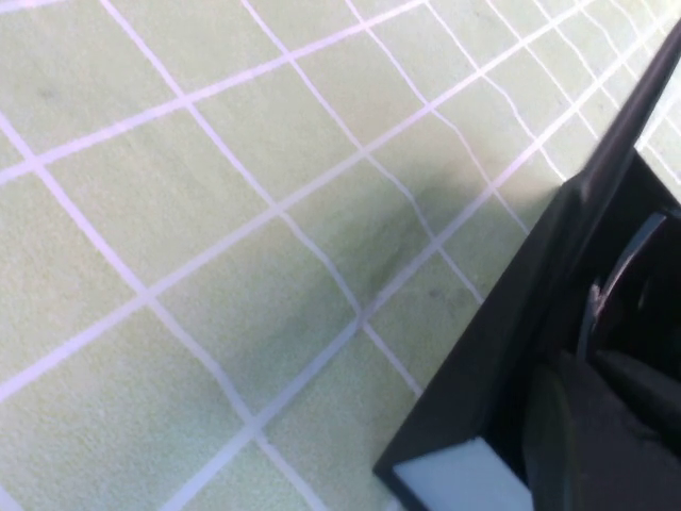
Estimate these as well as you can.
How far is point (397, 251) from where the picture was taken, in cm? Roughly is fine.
20 cm.

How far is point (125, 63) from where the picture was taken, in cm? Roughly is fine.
17 cm.

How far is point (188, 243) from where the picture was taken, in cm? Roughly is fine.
16 cm.

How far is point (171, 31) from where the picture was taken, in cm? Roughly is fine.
19 cm.

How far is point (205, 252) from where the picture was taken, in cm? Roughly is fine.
16 cm.

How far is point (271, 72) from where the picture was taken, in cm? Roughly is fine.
21 cm.

